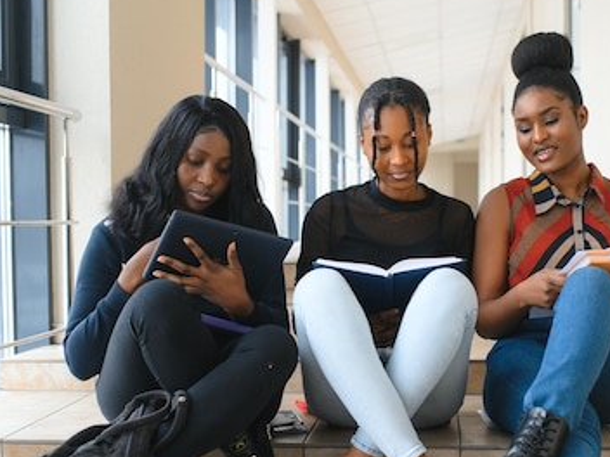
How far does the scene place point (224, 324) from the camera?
182 centimetres

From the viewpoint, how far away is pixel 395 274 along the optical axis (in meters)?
1.91

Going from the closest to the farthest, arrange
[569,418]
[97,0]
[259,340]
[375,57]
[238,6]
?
[569,418]
[259,340]
[97,0]
[238,6]
[375,57]

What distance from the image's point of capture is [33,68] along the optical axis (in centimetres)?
301

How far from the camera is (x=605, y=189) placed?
77.2 inches

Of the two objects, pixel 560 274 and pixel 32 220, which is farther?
pixel 32 220

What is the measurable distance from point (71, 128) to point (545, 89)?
1713 mm

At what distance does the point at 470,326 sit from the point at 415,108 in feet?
1.64

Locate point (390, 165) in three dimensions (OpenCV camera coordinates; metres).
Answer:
(0.19, -0.14, 1.94)

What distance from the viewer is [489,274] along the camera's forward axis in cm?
193

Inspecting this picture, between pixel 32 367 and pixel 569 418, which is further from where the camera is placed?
pixel 32 367

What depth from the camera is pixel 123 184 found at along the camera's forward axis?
6.41 feet

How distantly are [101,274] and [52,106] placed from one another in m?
1.05

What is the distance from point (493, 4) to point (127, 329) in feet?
25.9

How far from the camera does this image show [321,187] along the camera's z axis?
9.03m

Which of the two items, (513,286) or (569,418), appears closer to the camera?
(569,418)

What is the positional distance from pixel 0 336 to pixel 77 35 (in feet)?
3.38

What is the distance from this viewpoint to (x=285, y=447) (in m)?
1.96

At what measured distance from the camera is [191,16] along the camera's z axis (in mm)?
4053

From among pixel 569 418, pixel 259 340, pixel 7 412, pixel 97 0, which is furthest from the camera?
pixel 97 0

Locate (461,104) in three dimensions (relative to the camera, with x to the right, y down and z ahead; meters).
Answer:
(2.73, -2.15, 15.16)

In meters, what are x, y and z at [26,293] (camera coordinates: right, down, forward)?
(-0.91, 0.22, 2.95)

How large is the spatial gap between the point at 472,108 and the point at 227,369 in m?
14.8
